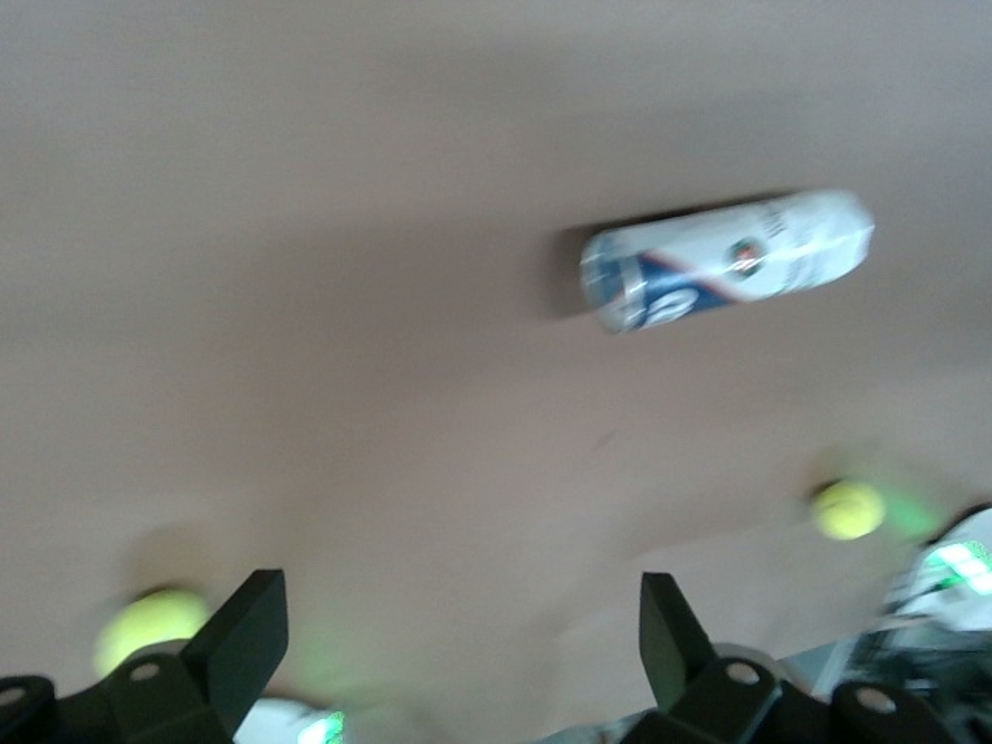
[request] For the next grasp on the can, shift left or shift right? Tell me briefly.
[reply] Relative to the end effector, the can falls on the right.
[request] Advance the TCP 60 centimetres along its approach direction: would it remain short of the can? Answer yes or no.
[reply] no
